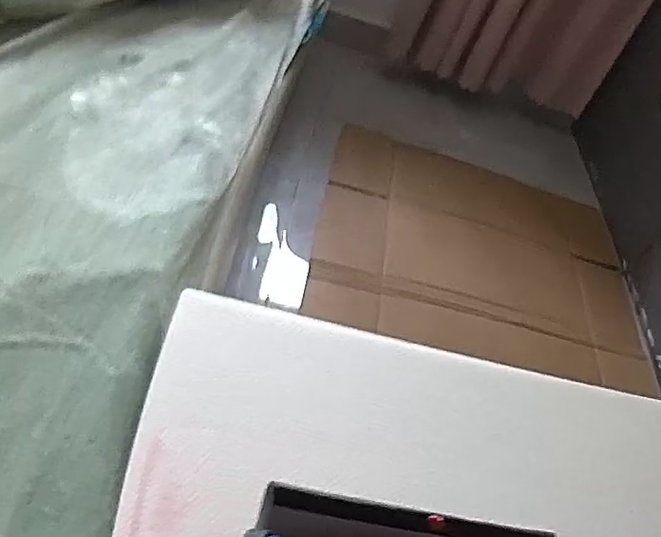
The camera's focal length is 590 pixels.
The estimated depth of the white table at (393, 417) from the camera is 269 millimetres.
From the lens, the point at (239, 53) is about 515 millimetres away.
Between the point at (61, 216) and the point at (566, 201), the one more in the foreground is the point at (61, 216).
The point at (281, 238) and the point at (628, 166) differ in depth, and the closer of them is the point at (281, 238).
